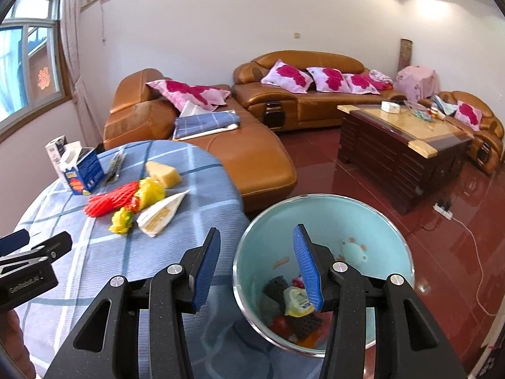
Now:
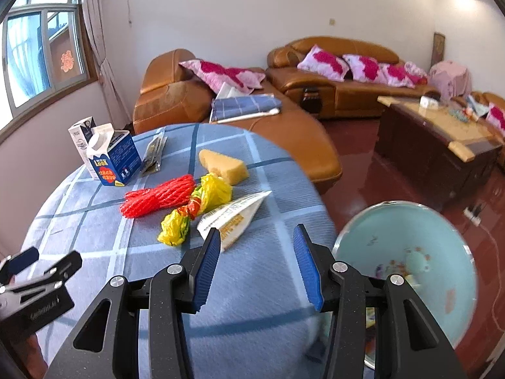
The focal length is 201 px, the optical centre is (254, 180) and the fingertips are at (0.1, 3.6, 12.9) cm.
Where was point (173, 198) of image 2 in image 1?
[122, 199]
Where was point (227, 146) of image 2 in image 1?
[171, 158]
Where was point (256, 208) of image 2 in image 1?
[178, 203]
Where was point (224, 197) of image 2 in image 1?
[158, 196]
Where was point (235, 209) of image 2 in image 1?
[162, 204]
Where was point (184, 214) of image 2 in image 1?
[128, 210]
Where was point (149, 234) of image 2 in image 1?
[105, 228]
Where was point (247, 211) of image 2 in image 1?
[172, 205]
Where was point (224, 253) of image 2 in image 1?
[154, 238]
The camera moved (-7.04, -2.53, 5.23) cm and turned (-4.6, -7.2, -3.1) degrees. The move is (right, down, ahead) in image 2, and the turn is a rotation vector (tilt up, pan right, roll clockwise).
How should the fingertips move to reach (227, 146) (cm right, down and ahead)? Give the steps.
In image 1: (171, 158)
Lens distortion: too large to triangulate
Depth ≈ 34.9 cm
Right of the camera = (x - centre x) · depth / focal length = (227 - 254) · 34.9 / 201 = -4.7 cm
Down from the camera = (y - centre y) · depth / focal length = (146 - 180) · 34.9 / 201 = -5.9 cm
From the fingertips = (right, down, depth) - fingertips = (-4.7, -5.9, 34.9) - (0.1, 3.6, 12.9) = (-4.8, -9.5, 22.0) cm
Is that point where the fingertips would close? no
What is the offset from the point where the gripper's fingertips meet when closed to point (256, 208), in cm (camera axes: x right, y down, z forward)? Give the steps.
In image 1: (178, 203)
Lens distortion: too large to triangulate
Depth ≈ 21.0 cm
Right of the camera = (x - centre x) · depth / focal length = (256 - 254) · 21.0 / 201 = 0.2 cm
Down from the camera = (y - centre y) · depth / focal length = (208 - 180) · 21.0 / 201 = 2.9 cm
From the fingertips = (right, down, depth) - fingertips = (0.2, 2.9, 21.0) - (0.1, 3.6, 12.9) = (0.1, -0.7, 8.1) cm
Is that point where the fingertips would close? no
